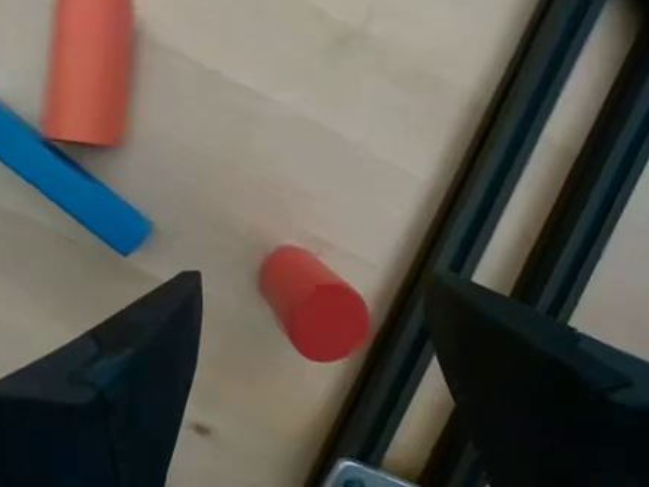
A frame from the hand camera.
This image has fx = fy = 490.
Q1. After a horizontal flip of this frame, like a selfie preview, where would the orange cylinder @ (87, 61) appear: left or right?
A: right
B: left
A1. A

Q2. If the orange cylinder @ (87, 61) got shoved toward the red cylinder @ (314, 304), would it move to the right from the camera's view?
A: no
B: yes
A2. B

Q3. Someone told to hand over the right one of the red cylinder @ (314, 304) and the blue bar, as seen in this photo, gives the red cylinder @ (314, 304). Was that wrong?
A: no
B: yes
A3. A

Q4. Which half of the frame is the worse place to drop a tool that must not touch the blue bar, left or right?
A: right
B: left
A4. B

